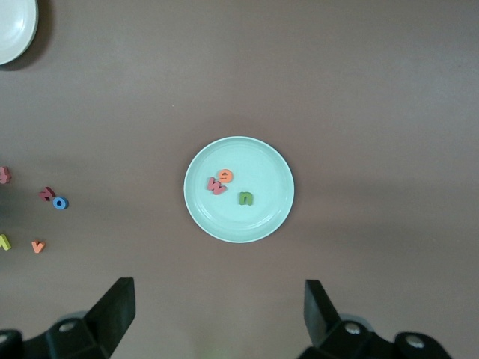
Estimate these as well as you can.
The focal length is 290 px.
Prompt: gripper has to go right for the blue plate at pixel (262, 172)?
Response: Yes

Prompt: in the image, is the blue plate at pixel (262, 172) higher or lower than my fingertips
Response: Higher

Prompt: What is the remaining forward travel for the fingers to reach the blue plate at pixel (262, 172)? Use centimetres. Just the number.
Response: 37.2

